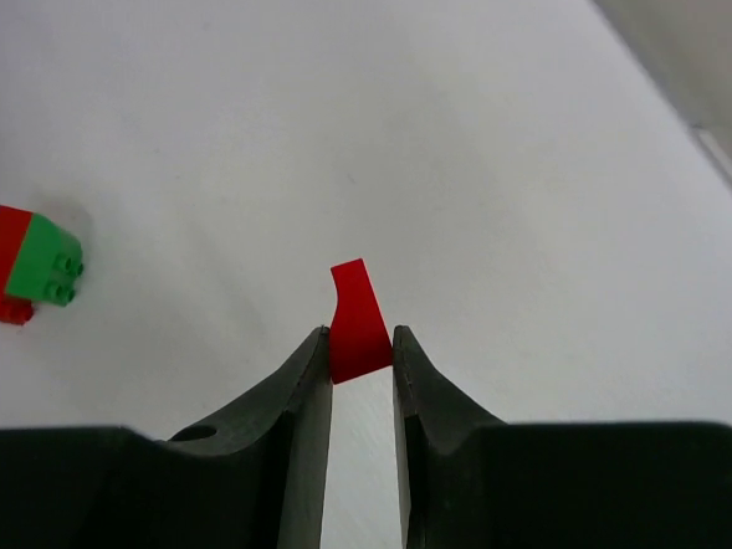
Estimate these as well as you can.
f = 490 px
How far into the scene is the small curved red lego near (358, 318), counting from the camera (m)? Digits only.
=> 0.145
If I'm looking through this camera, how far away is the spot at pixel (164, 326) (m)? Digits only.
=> 0.301
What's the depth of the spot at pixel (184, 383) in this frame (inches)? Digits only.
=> 11.7
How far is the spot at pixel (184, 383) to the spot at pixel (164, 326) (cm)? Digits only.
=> 3.7
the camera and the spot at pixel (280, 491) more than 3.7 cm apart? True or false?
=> True.
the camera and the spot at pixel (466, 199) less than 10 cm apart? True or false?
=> False.
